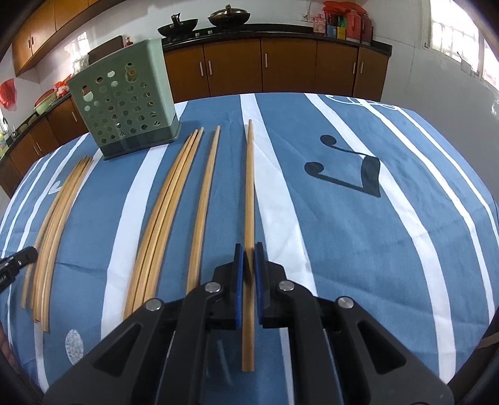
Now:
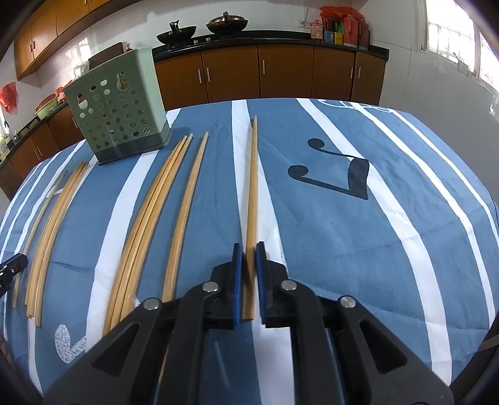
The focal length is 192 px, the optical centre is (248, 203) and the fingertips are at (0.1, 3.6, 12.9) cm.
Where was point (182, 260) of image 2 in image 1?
[204, 256]
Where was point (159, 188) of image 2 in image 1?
[174, 182]
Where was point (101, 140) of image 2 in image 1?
[107, 134]
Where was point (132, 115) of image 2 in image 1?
[141, 108]
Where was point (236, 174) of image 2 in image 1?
[252, 168]
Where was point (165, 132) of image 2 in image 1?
[174, 125]
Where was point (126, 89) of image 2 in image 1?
[135, 81]
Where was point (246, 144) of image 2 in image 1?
[259, 139]
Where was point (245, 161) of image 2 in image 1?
[260, 155]
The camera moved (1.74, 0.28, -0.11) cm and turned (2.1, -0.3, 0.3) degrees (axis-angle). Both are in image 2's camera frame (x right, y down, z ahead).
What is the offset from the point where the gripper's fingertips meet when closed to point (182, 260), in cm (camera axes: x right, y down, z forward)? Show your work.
Match in image 1: (204, 256)
Lens distortion: too large to triangulate
Depth: about 12.9 cm
Right of the camera: about -4.8 cm
Down from the camera: about 4.1 cm
From the fingertips = (right, down, depth) - fingertips = (-4.8, 4.1, 12.9) - (0.1, 3.6, 12.9) = (-4.9, 0.5, 0.0) cm
If I closed now, would that point be between the fingertips? maybe
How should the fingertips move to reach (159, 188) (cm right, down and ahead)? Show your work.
Match in image 1: (174, 182)
Lens distortion: too large to triangulate
Depth: about 17.4 cm
Right of the camera: about -8.8 cm
Down from the camera: about -1.5 cm
From the fingertips = (right, down, depth) - fingertips = (-8.8, -1.5, 17.4) - (0.1, 3.6, 12.9) = (-8.9, -5.1, 4.5) cm
If I closed now, would that point be between the fingertips? no
